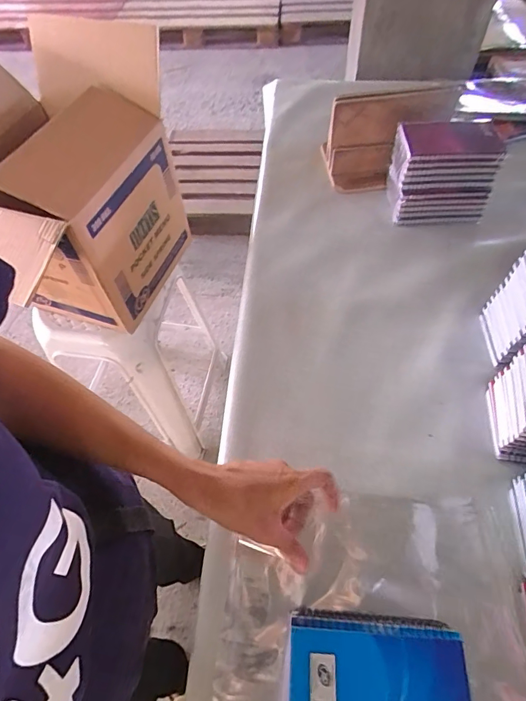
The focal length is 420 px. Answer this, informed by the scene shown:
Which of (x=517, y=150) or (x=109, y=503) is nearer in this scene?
(x=109, y=503)

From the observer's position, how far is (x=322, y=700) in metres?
0.303

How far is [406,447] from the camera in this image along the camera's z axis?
17.86 inches

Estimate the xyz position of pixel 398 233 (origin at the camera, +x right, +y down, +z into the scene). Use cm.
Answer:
(20.0, -17.4, 61.8)

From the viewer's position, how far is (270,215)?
26.22 inches

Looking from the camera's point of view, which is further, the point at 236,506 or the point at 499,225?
the point at 499,225

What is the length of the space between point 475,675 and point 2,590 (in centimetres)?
37.4

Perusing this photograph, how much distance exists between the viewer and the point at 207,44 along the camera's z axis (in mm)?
2202

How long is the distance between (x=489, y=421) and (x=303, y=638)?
298 millimetres

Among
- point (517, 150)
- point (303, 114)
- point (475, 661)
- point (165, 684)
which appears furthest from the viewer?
point (165, 684)

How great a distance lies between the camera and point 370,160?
0.654m

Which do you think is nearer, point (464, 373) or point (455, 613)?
point (455, 613)

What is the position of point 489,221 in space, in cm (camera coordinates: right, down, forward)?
(33.4, -19.0, 61.4)

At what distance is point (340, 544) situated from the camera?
0.411 meters

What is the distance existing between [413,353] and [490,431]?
0.392 ft

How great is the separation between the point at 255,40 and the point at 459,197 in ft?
6.534

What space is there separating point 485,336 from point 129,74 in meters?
0.687

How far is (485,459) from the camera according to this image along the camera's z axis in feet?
1.456

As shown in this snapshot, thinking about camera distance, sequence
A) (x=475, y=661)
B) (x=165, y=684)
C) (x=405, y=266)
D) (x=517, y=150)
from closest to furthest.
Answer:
(x=475, y=661), (x=405, y=266), (x=517, y=150), (x=165, y=684)

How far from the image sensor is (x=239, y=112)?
1899 mm

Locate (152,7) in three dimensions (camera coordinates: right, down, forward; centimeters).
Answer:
(-59.3, -183.4, 222.9)

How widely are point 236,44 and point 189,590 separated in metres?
2.393

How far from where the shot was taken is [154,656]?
863mm
